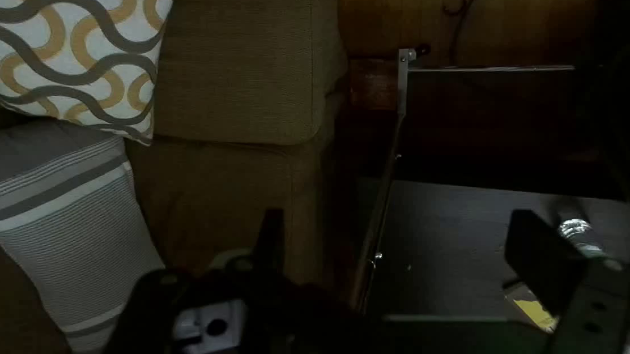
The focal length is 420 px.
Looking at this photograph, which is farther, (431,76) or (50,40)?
(431,76)

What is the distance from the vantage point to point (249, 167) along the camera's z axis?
0.913m

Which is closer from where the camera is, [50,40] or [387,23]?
[50,40]

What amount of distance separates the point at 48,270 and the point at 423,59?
41.84 inches

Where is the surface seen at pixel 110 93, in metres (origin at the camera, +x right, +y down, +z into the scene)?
(-0.375, -0.153, 0.767)

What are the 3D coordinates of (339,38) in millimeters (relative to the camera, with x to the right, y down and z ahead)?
(65, -375, 1130)

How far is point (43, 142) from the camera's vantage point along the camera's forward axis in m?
0.829

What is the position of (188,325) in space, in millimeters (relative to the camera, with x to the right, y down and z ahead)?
(-32, 38, 106)

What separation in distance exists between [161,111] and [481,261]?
0.746 m

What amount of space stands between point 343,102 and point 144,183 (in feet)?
1.892

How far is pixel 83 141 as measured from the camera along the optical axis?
0.879 metres

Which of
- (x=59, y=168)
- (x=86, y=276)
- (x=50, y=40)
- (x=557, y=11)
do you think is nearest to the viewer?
(x=50, y=40)

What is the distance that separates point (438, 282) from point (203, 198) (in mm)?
571

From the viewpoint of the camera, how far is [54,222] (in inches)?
33.54

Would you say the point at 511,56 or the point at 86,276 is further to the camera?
the point at 511,56

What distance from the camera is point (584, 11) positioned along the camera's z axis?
1027 mm

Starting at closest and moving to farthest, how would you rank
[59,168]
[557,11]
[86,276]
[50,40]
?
[50,40], [59,168], [86,276], [557,11]

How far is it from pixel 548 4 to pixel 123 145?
1096 mm

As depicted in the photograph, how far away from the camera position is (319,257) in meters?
1.197

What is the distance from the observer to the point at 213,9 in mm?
763

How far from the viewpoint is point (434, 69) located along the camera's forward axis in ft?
3.641

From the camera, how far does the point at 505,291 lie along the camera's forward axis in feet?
2.845

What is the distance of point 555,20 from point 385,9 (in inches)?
16.92
